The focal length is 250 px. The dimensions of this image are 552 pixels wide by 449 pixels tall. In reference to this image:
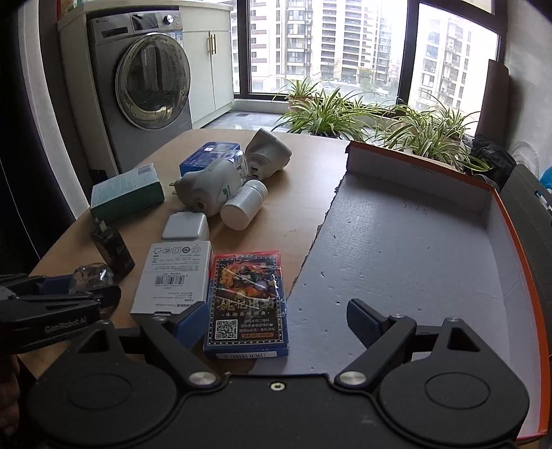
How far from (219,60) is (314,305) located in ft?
6.091

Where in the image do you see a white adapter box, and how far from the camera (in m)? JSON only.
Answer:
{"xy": [173, 276], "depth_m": 0.179}

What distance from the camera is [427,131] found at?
0.953 metres

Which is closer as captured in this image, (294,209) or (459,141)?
(294,209)

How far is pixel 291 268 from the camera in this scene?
23.3 centimetres

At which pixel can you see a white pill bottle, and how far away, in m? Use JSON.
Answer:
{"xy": [243, 204], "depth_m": 0.255}

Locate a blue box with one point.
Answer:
[207,155]

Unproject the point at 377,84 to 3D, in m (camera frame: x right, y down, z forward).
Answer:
(0.720, -1.132, 1.493)

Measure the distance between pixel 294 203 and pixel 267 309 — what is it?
167 millimetres

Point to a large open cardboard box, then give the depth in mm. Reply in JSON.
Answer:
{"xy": [431, 242], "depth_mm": 251}

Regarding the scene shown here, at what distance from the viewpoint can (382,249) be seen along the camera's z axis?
0.246 meters

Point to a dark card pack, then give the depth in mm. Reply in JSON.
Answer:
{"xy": [247, 301], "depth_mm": 172}

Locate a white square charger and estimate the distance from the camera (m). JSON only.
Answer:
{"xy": [186, 226], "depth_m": 0.234}

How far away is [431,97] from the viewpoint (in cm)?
137.3

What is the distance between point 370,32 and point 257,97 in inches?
40.08

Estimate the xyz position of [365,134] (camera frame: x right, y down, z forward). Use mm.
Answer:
(460, -566, 1210)

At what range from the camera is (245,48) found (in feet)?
5.085

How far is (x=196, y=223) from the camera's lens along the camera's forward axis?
236mm

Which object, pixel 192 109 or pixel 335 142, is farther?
pixel 192 109

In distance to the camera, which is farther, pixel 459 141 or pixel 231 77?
pixel 231 77

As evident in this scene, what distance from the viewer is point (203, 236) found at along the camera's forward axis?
0.234m

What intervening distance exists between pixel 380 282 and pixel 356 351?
0.076 m

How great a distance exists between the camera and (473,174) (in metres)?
0.967
